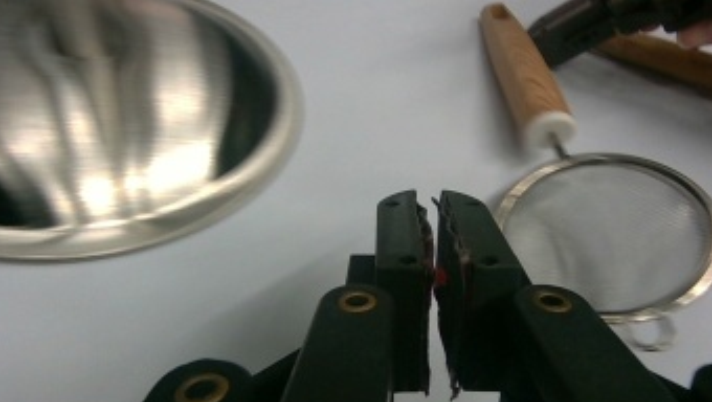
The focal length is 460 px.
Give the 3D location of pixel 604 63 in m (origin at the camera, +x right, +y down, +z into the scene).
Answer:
(0.158, -0.088, 0.282)

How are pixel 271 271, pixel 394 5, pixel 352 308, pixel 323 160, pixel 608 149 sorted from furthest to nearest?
pixel 394 5
pixel 608 149
pixel 323 160
pixel 271 271
pixel 352 308

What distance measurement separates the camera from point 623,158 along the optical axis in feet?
0.705

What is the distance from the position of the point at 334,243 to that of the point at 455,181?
6.3cm

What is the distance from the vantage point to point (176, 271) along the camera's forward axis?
5.48 inches

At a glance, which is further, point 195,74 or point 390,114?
point 390,114

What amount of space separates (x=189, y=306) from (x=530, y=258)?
11.9cm

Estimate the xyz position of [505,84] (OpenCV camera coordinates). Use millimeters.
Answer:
(74, -57, 220)

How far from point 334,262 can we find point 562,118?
0.120 metres

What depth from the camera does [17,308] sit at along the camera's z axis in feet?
0.407

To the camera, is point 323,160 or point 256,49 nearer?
point 323,160

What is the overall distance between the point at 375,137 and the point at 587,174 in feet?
0.330

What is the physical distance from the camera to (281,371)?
6.7 cm

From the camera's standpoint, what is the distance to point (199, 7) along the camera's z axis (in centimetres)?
21.7

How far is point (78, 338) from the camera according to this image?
4.81 inches

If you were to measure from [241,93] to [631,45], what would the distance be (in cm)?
24.2

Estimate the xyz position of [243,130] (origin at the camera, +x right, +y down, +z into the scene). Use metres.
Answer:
(-0.042, -0.026, 0.174)

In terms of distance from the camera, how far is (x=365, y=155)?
18.5 centimetres

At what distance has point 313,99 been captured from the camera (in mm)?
201

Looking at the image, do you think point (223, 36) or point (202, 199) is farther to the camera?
point (223, 36)

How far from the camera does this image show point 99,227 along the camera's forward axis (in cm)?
14.0

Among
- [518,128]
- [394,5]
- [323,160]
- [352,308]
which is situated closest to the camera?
[352,308]

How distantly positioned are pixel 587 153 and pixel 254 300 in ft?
0.558
